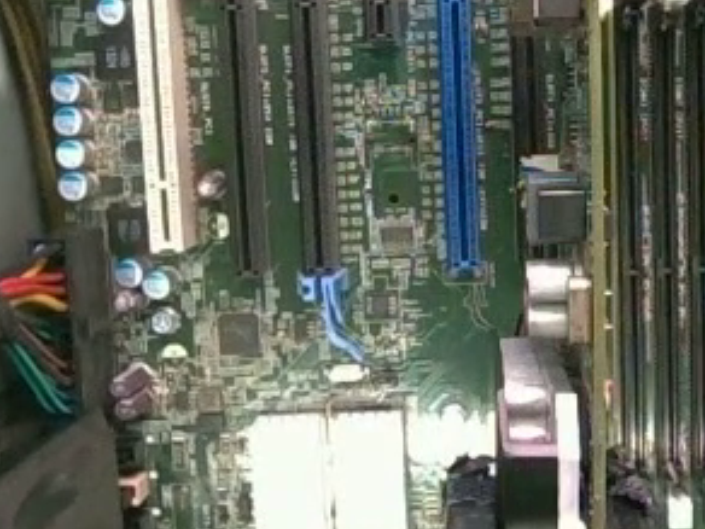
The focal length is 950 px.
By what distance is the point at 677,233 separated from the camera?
0.27 meters

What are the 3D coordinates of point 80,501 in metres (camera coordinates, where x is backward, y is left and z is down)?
(-0.251, 0.066, 0.058)

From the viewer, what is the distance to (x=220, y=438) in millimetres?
294

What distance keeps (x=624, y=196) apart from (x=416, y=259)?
2.48 inches

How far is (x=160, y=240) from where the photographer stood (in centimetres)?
27.3

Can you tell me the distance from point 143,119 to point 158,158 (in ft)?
0.04

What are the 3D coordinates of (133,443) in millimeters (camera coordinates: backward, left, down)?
(-294, 63, 52)

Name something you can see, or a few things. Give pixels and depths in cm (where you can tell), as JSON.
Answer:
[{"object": "motherboard", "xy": [363, 138], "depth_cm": 27.5}, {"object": "gpu", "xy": [544, 431]}]

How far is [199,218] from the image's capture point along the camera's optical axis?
283mm

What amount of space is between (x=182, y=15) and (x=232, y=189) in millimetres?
51

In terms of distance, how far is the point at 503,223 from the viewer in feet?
0.89

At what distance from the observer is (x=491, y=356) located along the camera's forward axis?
11.02 inches

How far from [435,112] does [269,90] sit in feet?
0.16

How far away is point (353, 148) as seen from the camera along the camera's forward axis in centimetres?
27.6

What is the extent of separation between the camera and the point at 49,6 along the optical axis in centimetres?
27.9

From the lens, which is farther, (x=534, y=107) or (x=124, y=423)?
(x=124, y=423)

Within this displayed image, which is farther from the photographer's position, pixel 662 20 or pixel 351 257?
pixel 351 257
